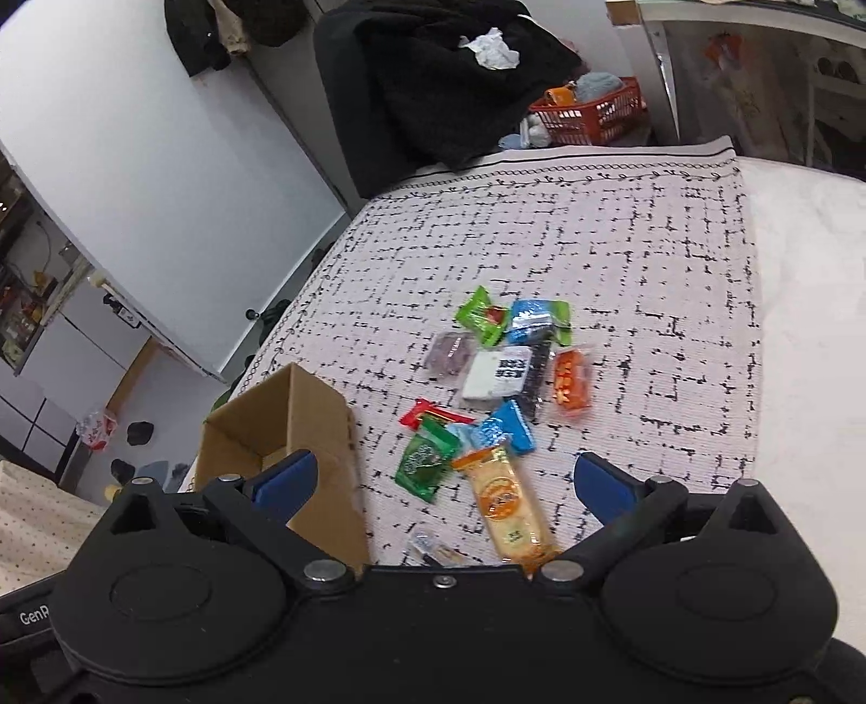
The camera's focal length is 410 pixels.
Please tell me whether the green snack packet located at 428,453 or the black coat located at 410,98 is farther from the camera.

black coat

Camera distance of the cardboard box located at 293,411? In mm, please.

320

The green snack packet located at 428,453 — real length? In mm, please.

60

